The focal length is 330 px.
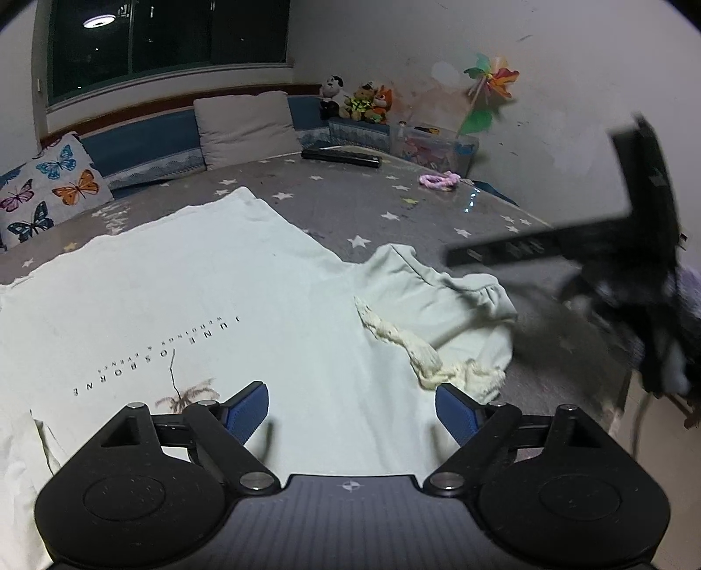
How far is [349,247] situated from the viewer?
1.096 feet

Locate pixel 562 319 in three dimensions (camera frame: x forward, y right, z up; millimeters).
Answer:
(269, 204, -14)

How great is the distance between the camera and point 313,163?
581 mm

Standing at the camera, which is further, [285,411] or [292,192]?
[292,192]

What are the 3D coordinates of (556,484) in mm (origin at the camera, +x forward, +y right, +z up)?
(49, 42, -37)

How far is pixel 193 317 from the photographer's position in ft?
0.775

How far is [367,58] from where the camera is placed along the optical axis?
1.716 m

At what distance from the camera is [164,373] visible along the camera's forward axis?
0.191 m

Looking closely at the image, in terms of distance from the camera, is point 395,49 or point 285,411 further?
point 395,49

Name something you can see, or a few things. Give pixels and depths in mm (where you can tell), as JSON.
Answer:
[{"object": "plain cushion", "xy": [246, 127], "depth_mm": 1566}, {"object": "pink ring", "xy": [438, 180]}, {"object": "black bar", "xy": [342, 156], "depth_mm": 593}, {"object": "pale green T-shirt", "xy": [197, 307], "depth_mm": 246}, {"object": "bed", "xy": [351, 206], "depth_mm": 420}, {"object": "butterfly cushion", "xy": [53, 189]}]

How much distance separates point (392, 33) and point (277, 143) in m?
1.048

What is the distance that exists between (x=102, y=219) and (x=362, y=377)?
45.6cm

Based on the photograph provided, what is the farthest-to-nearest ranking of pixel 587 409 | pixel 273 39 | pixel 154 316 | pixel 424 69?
pixel 273 39 > pixel 424 69 > pixel 154 316 > pixel 587 409

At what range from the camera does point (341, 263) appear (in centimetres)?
29.1

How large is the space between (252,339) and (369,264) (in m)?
0.116

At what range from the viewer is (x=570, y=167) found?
115.1cm

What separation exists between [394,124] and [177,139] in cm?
124.4

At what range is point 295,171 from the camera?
536 millimetres
